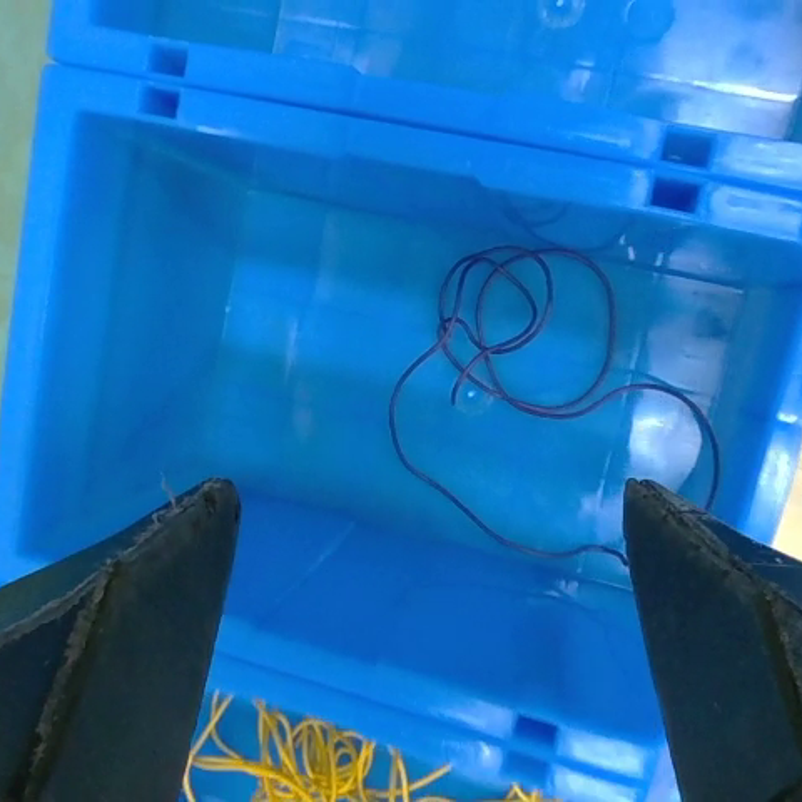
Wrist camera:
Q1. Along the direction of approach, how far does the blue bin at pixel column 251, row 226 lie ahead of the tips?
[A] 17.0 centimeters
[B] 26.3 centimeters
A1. [A]

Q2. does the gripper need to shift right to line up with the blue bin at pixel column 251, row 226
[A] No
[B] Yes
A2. [A]

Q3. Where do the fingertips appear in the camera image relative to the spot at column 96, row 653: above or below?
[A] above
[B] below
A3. [A]

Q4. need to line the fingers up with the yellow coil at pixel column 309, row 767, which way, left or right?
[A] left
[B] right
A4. [A]

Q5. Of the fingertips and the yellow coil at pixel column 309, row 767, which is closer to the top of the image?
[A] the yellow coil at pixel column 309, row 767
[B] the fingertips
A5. [B]

